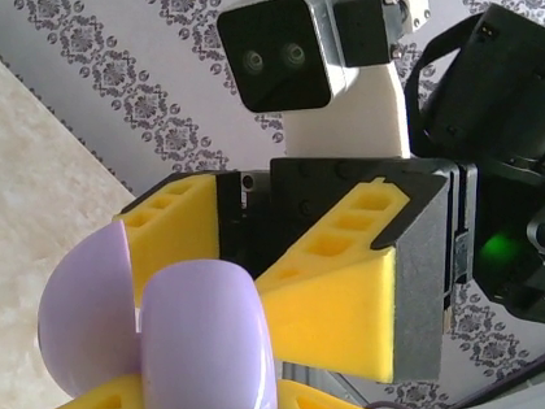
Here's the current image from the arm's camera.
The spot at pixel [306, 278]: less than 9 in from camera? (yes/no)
yes
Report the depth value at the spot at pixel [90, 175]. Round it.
approximately 23 in
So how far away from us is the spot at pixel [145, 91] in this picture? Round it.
approximately 26 in
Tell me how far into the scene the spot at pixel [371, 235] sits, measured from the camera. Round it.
approximately 5 in
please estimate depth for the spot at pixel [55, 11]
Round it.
approximately 25 in
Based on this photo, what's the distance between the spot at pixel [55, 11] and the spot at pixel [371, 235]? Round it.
approximately 25 in
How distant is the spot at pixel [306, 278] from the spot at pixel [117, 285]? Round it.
approximately 2 in
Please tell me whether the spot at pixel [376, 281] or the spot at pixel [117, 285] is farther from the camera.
the spot at pixel [376, 281]
